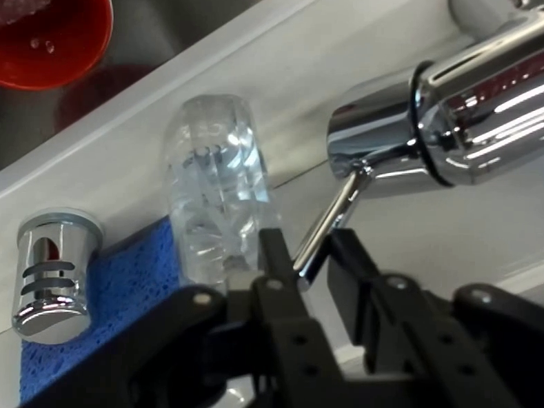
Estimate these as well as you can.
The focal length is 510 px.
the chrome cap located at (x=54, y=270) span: 67mm
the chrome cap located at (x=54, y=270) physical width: 35mm
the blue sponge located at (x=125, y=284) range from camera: 264mm
